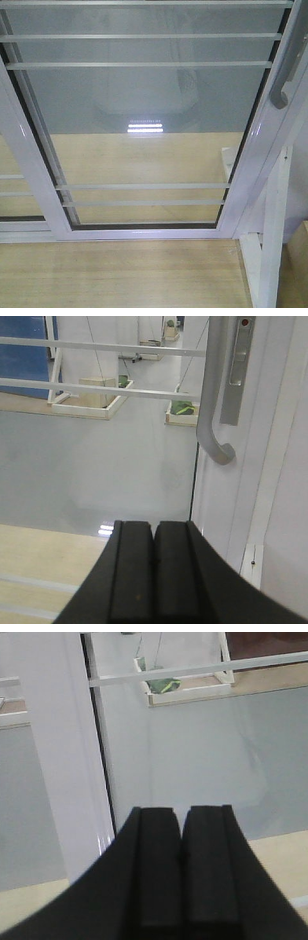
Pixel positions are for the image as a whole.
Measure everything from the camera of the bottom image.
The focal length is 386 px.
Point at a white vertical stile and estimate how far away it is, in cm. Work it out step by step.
Location: (56, 720)
Opposite edges: (31, 722), (92, 709)
Size in pixels = √((92 − 31)² + (722 − 709)²) = 62 px
Physical size ≈ 7.6 cm
Depth = focal length × physical size ÷ size in pixels = 386 × 7.6 ÷ 62 = 47.3 cm
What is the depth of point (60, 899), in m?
0.076
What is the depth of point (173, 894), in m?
0.081
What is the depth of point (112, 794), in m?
0.558
